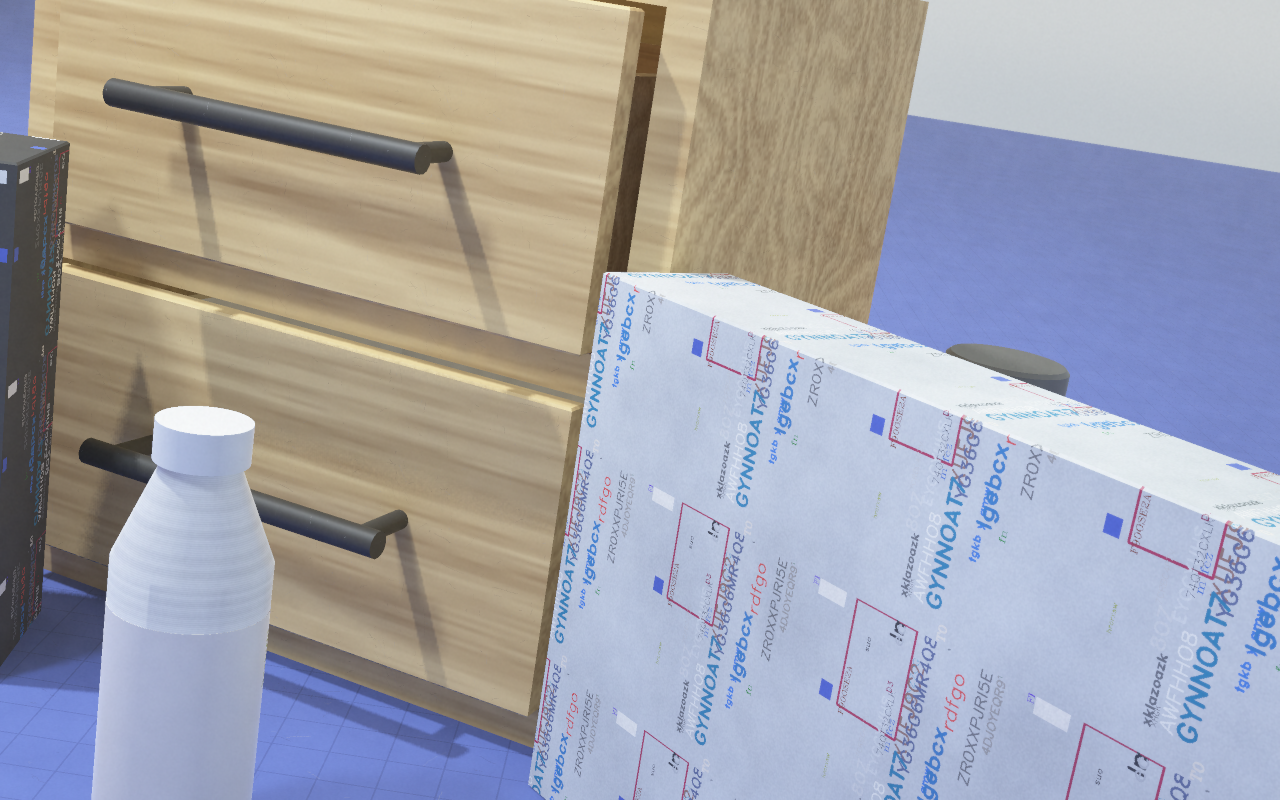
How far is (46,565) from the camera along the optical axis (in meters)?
0.745

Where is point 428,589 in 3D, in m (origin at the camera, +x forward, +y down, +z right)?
(0.643, 0.075, -0.083)

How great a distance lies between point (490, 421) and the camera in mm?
617

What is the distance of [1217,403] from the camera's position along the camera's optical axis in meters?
1.504

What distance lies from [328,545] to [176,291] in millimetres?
200

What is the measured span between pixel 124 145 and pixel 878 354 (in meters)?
0.342

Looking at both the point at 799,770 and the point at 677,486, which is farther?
the point at 677,486

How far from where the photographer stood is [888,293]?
1.814 metres

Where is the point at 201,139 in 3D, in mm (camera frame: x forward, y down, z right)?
(652, -104, -175)

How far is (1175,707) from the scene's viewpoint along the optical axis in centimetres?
39.3

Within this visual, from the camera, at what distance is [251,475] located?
67.0cm

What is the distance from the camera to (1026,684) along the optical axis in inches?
16.87

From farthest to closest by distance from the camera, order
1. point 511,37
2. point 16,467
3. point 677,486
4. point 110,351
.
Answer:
point 110,351 > point 16,467 > point 511,37 > point 677,486

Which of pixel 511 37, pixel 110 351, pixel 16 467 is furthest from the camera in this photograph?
pixel 110 351

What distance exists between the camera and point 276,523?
625 mm

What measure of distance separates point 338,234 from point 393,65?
70 mm

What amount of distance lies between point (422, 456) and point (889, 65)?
0.304 metres

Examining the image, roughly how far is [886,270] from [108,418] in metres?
1.388

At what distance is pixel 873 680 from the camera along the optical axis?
0.473 metres

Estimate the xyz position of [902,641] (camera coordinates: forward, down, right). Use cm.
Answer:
(46.3, 6.8, 7.4)

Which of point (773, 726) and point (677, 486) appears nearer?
point (773, 726)

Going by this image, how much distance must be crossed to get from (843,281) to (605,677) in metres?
0.285

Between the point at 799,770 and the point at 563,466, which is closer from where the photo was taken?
the point at 799,770
